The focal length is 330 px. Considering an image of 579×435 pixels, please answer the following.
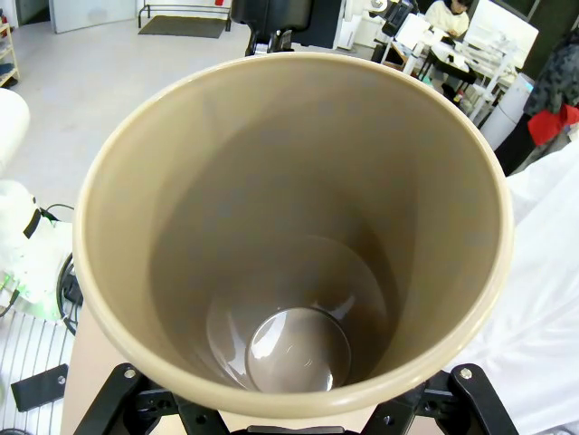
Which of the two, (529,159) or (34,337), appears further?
(529,159)

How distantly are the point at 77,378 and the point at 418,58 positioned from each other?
9.168ft

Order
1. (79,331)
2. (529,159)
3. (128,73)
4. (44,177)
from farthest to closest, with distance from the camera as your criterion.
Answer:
(128,73)
(529,159)
(44,177)
(79,331)

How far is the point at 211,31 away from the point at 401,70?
6.377 ft

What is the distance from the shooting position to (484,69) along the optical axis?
2190 mm

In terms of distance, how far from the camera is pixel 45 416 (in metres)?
0.415

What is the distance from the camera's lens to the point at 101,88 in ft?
6.758

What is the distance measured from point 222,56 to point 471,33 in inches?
82.77

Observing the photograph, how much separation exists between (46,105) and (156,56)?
1.054 metres

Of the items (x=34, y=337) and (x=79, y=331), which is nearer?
(x=79, y=331)

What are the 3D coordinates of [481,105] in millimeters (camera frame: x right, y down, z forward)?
(1623, -1029, 2386)

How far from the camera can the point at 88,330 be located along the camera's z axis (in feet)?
1.372

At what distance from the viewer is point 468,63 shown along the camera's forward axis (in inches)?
83.79

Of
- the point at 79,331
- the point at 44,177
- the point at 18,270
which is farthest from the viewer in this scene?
the point at 44,177

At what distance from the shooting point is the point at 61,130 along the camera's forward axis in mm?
1750

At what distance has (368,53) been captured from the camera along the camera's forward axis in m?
3.453

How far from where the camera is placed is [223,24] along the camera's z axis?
3060mm

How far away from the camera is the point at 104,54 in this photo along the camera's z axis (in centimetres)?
236.7

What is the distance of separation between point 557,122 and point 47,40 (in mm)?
4627

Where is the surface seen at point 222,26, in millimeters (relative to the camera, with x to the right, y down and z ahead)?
(-765, -2111, 3009)

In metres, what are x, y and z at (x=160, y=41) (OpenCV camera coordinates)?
(-1.280, -1.762, 2.634)

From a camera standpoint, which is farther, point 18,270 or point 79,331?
point 18,270

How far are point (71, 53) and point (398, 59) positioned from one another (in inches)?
123.47
